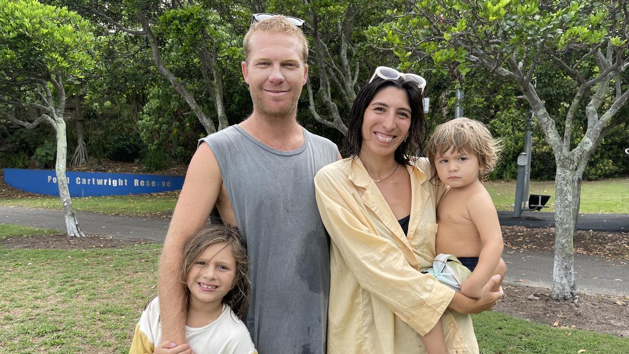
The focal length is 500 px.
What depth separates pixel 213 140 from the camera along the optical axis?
207cm

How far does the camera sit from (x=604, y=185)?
87.8ft

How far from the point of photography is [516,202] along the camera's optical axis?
1527 centimetres

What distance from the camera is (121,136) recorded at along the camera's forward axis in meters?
25.4

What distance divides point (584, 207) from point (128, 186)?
18296 millimetres

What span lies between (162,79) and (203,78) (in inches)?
54.6

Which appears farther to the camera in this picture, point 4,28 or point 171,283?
point 4,28

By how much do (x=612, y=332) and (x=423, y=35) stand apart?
4.37 meters

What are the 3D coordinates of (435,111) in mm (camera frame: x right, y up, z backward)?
(3551, 1925, -14758)

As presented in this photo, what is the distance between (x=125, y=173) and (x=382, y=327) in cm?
2131

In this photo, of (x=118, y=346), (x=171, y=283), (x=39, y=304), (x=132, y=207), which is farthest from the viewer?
(x=132, y=207)

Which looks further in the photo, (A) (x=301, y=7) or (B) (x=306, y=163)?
(A) (x=301, y=7)

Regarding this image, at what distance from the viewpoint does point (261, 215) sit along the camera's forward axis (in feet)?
6.74

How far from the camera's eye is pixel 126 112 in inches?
1037

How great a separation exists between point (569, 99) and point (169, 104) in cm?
1244

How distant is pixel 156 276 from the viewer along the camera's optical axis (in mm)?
8169

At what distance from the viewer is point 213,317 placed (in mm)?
2057

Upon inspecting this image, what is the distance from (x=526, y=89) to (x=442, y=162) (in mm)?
5221

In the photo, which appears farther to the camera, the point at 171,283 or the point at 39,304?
the point at 39,304

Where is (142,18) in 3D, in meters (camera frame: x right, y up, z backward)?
(-4.09, 3.78, -11.99)

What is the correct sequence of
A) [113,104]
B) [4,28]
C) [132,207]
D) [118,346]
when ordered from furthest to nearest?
[113,104] > [132,207] > [4,28] > [118,346]

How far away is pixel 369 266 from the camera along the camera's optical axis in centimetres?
191

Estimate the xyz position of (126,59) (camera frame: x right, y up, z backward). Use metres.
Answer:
(-5.40, 3.37, -14.44)
